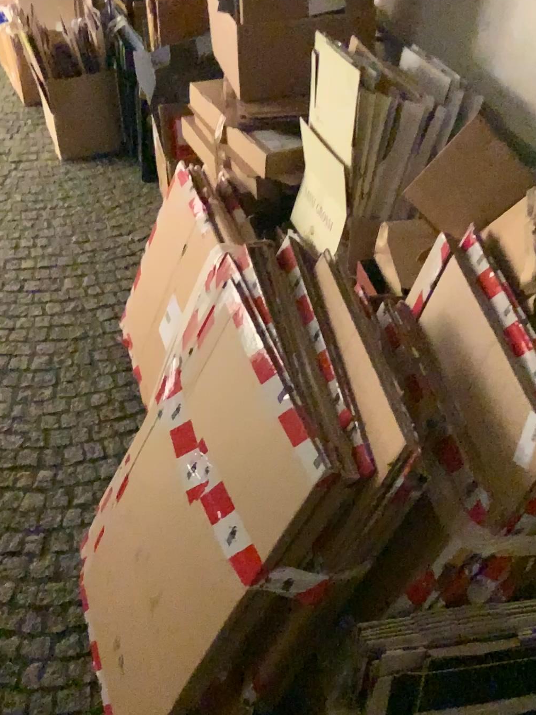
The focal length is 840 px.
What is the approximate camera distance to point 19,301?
2870 millimetres

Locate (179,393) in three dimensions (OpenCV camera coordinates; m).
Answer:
(-0.17, 0.07, 1.65)

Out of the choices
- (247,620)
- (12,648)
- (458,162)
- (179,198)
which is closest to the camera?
(247,620)

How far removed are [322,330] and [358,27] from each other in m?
1.19

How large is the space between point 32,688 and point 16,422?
841 millimetres

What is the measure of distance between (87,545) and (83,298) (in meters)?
1.19

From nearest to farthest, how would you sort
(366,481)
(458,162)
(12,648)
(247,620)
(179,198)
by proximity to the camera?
(366,481) < (247,620) < (458,162) < (12,648) < (179,198)

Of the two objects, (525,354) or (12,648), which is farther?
(12,648)

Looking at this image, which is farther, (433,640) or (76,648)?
(76,648)

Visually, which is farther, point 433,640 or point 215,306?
point 215,306

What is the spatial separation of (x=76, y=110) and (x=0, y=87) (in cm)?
96

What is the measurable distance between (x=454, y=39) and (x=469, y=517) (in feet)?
4.69

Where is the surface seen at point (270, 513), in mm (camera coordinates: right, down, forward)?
(5, 246, 1319)

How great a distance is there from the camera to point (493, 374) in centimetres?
136

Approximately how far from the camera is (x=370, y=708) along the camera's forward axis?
134cm

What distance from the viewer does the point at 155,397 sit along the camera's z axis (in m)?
1.99

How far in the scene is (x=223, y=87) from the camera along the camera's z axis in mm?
2546

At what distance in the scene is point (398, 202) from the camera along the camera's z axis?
1.96 metres

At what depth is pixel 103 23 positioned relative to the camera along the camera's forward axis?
3738 millimetres

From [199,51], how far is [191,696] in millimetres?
2076

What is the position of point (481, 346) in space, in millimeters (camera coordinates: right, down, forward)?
(354, -19, 1393)

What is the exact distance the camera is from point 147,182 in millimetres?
3559

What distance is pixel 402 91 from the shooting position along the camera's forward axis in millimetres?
1920
